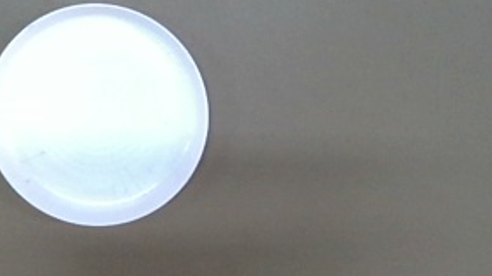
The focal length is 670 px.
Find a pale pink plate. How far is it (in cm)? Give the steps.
Position in the image: (97, 112)
Endpoints: (17, 36), (175, 193)
Size in pixels = sqrt((175 - 17)^2 + (193 - 36)^2) = 223 px
Physical size: about 18.3 cm
Depth = focal length * physical size / size in pixels = 670 * 18.3 / 223 = 55.0 cm
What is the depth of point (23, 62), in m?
0.549
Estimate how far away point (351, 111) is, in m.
0.567
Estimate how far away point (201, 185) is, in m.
0.579
